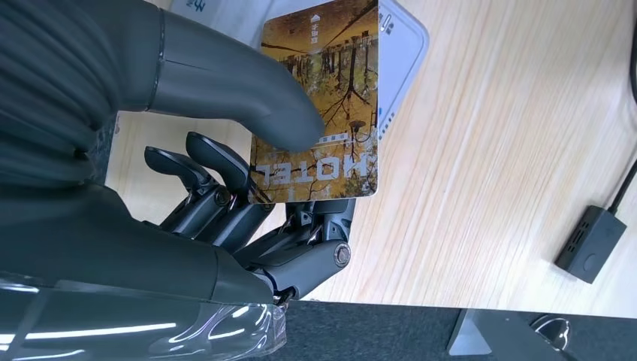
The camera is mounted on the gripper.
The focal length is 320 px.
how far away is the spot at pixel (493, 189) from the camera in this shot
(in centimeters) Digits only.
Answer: 26.8
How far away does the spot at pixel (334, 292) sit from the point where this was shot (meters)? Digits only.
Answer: 0.248
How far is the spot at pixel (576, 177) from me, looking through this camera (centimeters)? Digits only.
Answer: 29.5
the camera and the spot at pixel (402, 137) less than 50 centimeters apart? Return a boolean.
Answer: True
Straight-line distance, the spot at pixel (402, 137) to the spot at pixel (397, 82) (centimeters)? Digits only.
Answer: 3.8
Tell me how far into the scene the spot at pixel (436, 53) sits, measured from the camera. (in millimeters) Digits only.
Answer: 216
